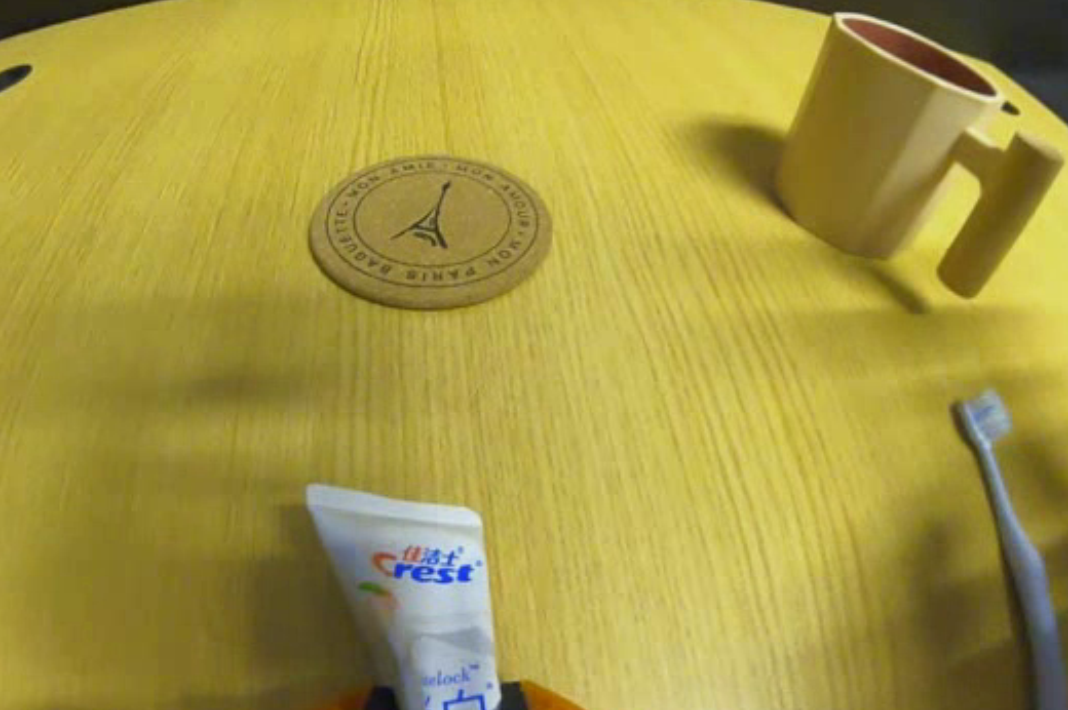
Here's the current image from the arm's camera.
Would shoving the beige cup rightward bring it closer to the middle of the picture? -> no
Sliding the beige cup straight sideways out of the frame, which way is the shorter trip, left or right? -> right
